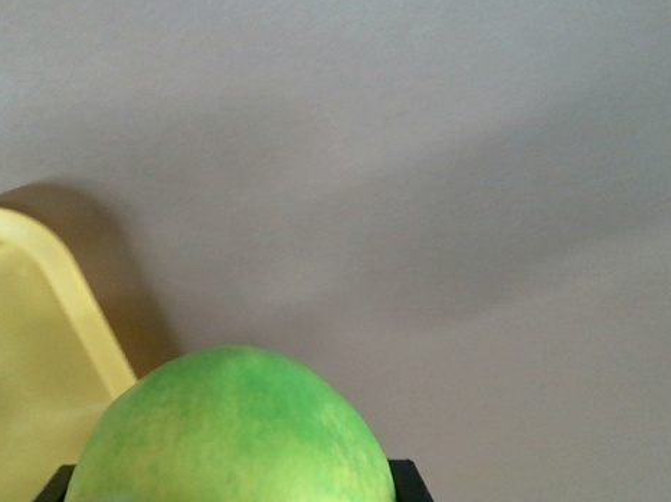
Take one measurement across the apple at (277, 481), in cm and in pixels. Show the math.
True size ≈ 7.3 cm
Opposite edges: (71, 481), (392, 481)
Size in the image = 392 - 71 = 321 px
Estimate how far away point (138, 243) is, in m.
0.271
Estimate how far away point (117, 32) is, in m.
0.235
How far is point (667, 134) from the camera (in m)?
0.263
